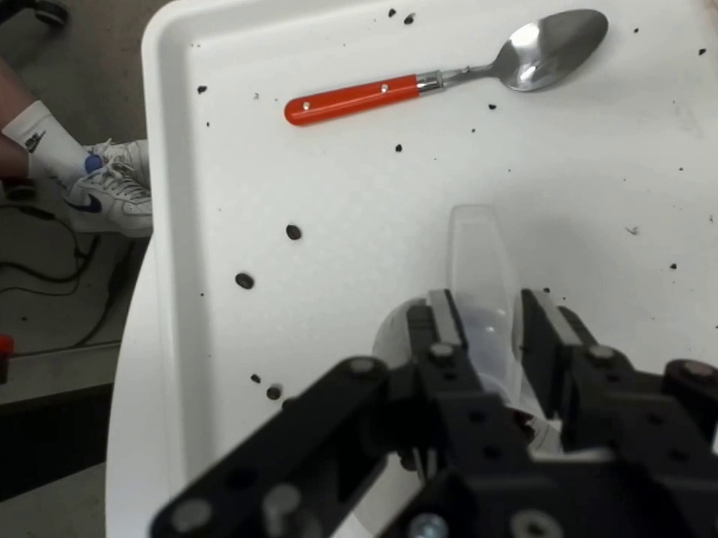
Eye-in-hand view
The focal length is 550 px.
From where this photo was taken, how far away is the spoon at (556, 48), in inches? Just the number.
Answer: 11.8
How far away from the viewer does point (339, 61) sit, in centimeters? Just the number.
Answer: 34.7
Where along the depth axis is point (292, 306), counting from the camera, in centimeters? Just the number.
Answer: 34.4
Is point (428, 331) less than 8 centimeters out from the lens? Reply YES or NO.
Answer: NO
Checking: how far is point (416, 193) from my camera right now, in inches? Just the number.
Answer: 12.9
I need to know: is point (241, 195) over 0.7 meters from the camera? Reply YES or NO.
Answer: NO
